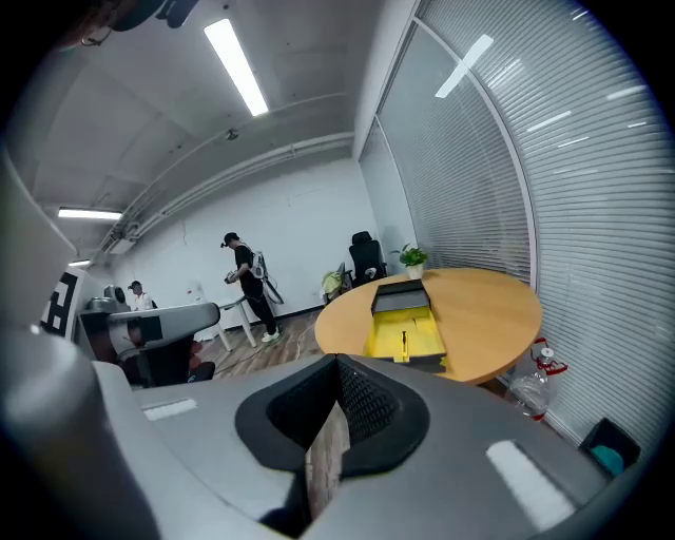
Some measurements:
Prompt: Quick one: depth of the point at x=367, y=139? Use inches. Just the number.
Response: 67.8

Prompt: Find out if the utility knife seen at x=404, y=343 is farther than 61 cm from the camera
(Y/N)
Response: N.

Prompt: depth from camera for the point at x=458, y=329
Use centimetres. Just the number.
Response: 38.7

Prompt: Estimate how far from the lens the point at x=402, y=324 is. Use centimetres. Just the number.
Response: 50.4

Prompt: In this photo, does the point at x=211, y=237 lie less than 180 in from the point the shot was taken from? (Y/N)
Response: Y.

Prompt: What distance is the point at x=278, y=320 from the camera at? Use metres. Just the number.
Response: 2.817

